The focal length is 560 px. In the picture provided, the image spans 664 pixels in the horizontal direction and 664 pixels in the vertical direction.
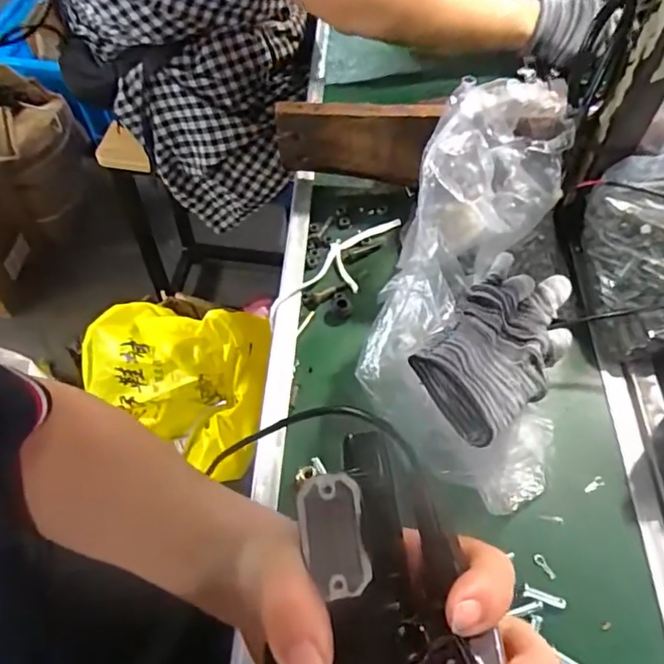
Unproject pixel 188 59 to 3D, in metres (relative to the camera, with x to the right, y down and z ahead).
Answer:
(-0.180, -0.342, 0.698)

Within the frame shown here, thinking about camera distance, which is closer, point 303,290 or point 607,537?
point 607,537

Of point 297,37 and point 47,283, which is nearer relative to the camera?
point 297,37

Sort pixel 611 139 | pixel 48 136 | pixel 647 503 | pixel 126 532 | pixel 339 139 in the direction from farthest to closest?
pixel 48 136, pixel 339 139, pixel 611 139, pixel 647 503, pixel 126 532

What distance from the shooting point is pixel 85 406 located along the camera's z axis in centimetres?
32.8

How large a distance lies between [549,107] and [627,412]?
26.0 cm

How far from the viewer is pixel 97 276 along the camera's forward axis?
145.2 cm

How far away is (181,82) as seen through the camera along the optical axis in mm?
707

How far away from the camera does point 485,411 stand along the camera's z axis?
1.116 feet

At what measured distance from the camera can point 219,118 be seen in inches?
28.37

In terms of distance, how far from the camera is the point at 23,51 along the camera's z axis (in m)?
1.403

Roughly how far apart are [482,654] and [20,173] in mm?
1492

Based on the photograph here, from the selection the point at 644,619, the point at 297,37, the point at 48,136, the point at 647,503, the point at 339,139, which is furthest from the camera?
the point at 48,136

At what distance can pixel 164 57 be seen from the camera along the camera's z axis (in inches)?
27.27

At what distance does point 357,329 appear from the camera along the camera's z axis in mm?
465

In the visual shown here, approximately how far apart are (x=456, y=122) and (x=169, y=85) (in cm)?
44.4

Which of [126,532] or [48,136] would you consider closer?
[126,532]

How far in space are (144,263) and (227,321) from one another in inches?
31.32

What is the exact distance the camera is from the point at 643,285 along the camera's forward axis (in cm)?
43.2

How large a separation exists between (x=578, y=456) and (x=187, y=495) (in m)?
0.285

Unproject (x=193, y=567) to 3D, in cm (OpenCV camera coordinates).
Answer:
(-6.2, 10.6, 25.3)

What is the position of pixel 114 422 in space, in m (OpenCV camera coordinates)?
(-0.125, 0.052, 0.325)

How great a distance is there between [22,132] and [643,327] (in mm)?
1449
